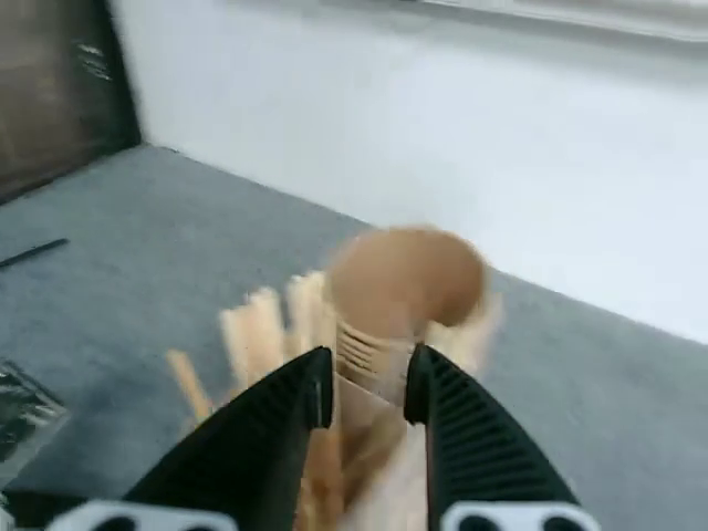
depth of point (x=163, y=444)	33.6 cm
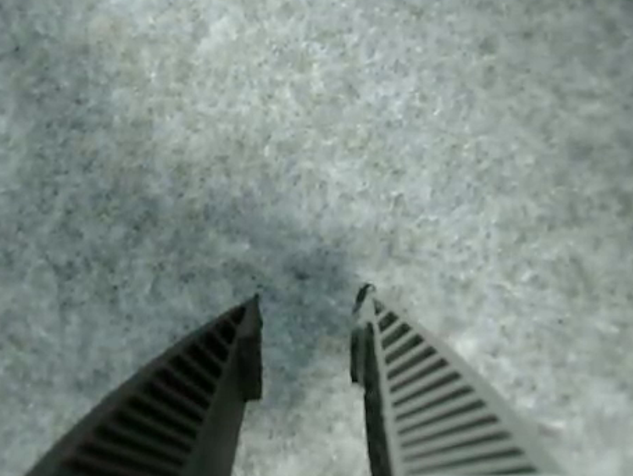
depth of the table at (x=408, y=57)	13.0 cm
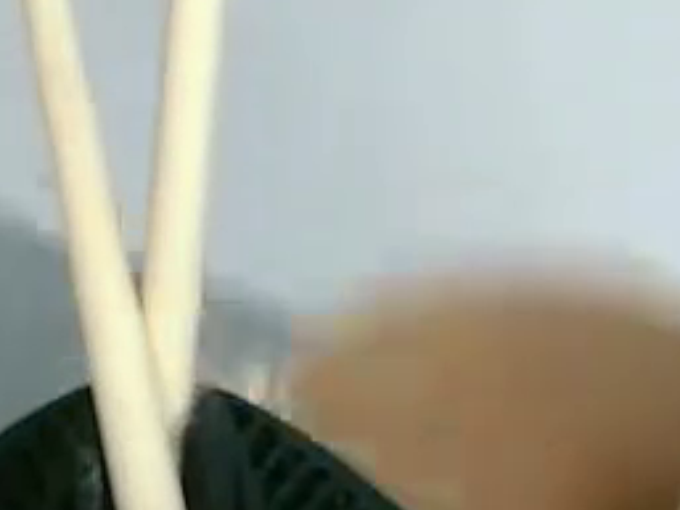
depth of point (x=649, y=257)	44.1 cm
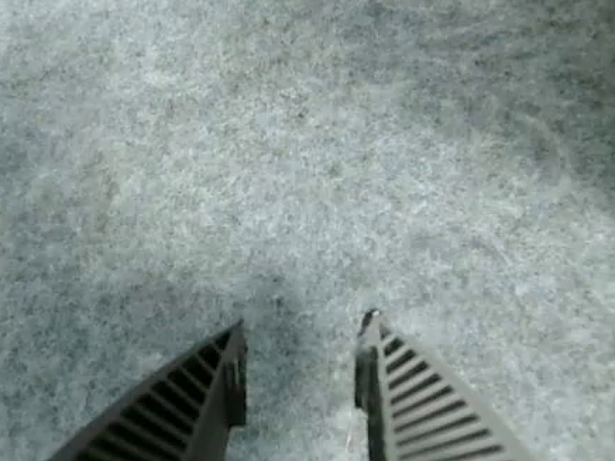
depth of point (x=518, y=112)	16.0 cm
